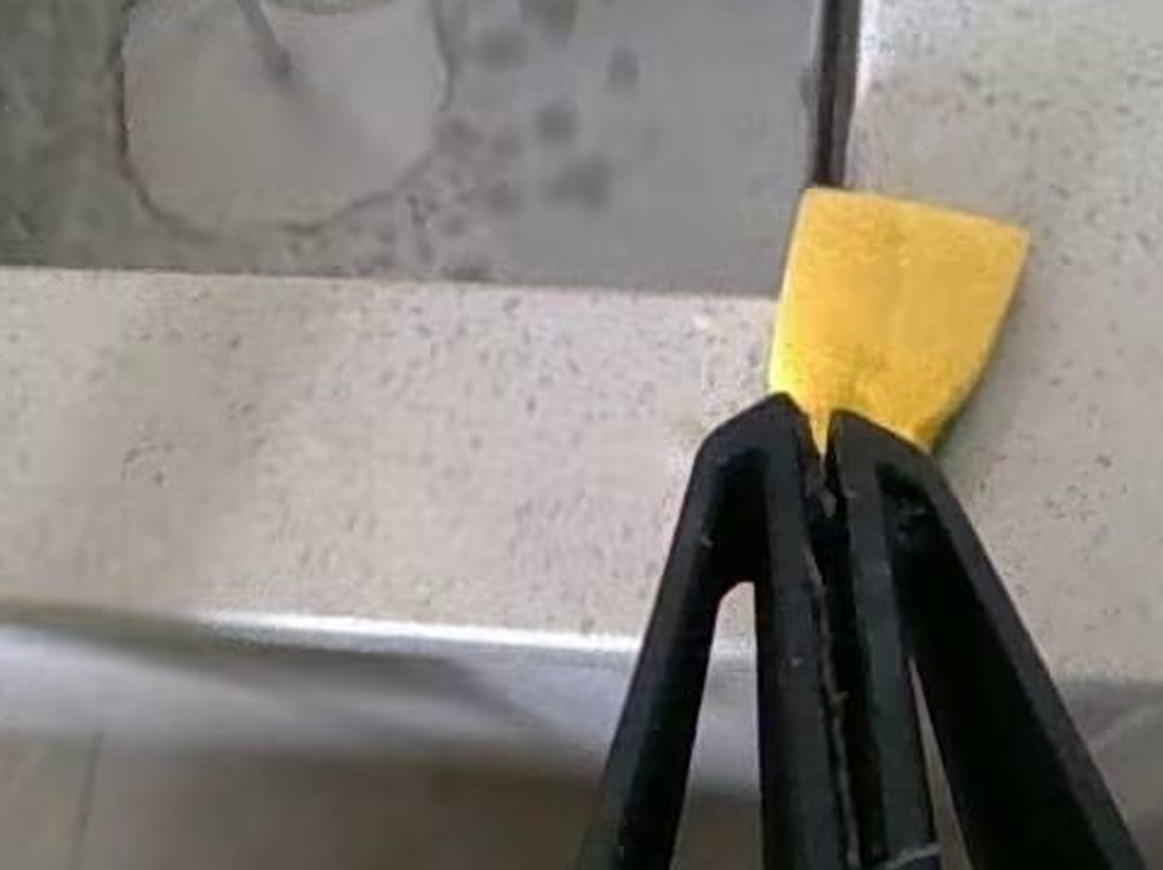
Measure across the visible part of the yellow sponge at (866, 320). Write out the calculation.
True span ~ 6.0 cm
Edge pixels: (776, 302), (994, 346)
Span in pixels = sqrt((994 - 776)**2 + (346 - 302)**2) = 222 px
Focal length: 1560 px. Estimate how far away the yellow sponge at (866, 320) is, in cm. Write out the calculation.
Depth = focal length * true span / span in pixels = 1560 * 6.0 / 222 = 42.2 cm
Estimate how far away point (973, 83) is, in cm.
45.5
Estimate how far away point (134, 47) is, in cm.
77.0
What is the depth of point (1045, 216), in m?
0.44
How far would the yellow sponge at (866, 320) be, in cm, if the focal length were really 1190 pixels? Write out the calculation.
Depth = focal length * true span / span in pixels = 1190 * 6.0 / 222 = 32.2 cm
